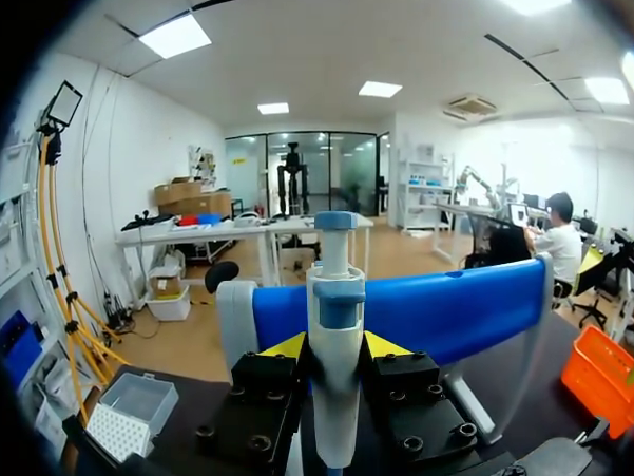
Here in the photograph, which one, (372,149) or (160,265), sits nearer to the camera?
(160,265)

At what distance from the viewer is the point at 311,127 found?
16.983 ft

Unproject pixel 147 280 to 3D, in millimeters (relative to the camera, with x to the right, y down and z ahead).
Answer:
(-1925, 435, 1959)

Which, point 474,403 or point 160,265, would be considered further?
point 160,265

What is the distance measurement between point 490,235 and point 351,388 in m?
1.273

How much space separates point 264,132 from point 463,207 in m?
4.803

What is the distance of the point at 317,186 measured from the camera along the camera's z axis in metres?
5.631

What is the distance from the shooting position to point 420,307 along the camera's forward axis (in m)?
0.115

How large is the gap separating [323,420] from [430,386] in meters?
0.069

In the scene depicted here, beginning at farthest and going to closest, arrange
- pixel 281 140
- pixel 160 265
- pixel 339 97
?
1. pixel 281 140
2. pixel 339 97
3. pixel 160 265

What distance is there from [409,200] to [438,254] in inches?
60.28

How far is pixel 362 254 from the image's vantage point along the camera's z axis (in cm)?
307.1

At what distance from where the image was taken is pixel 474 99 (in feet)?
7.882

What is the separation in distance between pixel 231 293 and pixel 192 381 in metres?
0.357

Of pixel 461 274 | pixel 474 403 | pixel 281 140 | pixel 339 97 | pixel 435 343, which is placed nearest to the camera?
pixel 435 343

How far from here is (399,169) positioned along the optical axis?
13.938 feet

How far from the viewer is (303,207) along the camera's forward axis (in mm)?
3087

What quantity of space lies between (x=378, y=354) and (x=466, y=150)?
5.672 metres

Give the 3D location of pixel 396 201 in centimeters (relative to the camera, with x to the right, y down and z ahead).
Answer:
(167.3, -80.2, 453.3)

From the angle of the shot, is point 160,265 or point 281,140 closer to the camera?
point 160,265

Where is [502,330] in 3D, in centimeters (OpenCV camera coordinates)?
(15.3, 7.5, 12.6)

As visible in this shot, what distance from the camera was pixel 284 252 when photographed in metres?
3.306

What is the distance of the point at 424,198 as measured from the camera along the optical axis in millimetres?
4106
